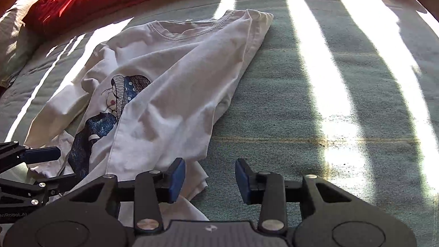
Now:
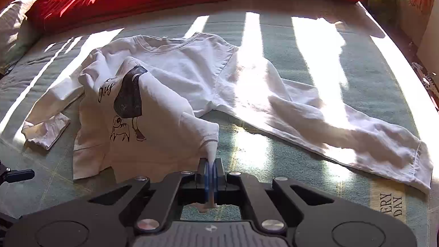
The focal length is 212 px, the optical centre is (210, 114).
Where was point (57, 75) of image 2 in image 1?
[59, 82]
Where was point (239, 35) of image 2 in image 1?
[284, 11]
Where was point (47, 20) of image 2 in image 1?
[46, 23]
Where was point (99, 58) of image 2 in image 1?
[107, 56]
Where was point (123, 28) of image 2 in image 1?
[133, 17]
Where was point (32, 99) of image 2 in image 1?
[32, 114]
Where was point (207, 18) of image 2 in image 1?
out of view
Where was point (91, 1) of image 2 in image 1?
out of view
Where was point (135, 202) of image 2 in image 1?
on the gripper
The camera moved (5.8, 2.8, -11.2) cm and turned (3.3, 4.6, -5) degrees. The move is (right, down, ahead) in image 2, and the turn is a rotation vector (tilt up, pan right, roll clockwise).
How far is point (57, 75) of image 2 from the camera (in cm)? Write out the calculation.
Match in image 1: (59, 82)
Lens distortion: too large to triangulate
Estimated depth ≈ 55.7 cm
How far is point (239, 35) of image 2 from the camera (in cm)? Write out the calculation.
Match in image 1: (284, 11)
Lens distortion: too large to triangulate
Estimated depth ≈ 49.9 cm
